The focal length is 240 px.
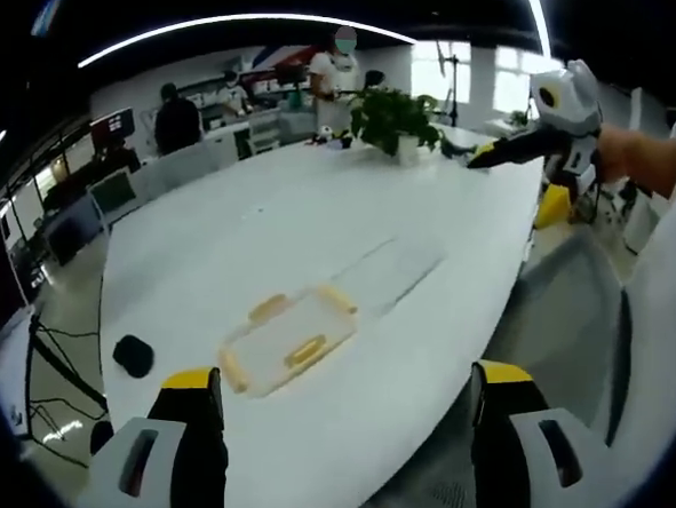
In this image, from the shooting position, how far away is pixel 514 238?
459 millimetres

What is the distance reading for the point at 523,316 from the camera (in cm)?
31.7

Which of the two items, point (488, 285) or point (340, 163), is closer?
point (488, 285)

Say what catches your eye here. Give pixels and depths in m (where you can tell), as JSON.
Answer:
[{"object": "leafy potted plant", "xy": [389, 120], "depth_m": 0.728}, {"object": "broad white table", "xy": [318, 209], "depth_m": 0.596}, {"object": "clear plastic food container", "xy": [284, 341]}, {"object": "clear lid", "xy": [389, 274]}]

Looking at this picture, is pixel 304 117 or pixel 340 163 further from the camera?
pixel 304 117

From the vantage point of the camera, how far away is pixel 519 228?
0.491 metres

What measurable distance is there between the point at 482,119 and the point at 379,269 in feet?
17.709

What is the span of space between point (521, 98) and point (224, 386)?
5.737 meters

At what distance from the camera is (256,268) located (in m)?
0.439

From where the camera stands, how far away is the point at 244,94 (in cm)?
377.2

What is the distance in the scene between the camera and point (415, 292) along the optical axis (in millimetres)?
368

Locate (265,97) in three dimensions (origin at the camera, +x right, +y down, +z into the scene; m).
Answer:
(-1.503, -3.189, 4.072)

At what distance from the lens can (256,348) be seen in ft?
1.006

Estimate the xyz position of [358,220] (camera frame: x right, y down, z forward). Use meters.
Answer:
(0.046, -0.076, 0.544)

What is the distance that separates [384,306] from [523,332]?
0.243 meters

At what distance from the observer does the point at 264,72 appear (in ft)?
12.389

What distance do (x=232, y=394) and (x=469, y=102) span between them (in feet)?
19.054

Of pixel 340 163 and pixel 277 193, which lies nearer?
pixel 277 193
